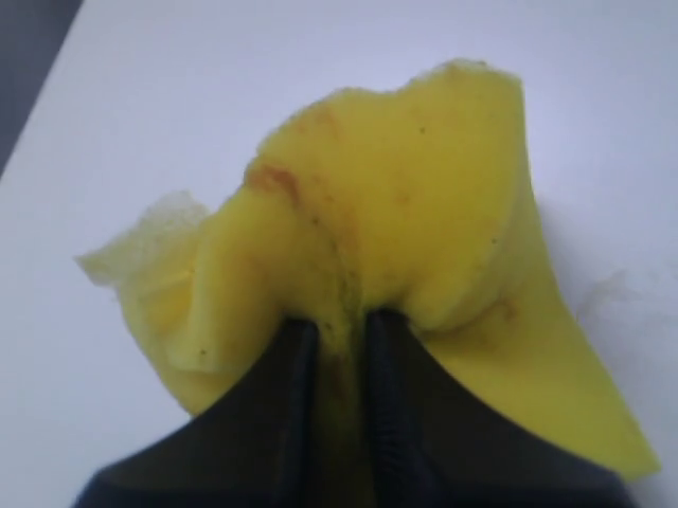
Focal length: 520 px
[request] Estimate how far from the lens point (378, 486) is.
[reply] approx. 10.1 cm
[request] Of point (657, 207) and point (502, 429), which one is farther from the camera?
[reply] point (657, 207)
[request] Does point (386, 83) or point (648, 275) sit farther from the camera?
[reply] point (386, 83)
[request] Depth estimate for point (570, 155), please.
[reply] approx. 16.8 cm
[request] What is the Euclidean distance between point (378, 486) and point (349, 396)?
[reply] approx. 1.7 cm
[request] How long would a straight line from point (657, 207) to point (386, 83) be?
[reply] approx. 10.7 cm
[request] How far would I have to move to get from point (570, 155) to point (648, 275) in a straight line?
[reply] approx. 4.4 cm
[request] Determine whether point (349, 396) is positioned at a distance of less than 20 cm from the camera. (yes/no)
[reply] yes
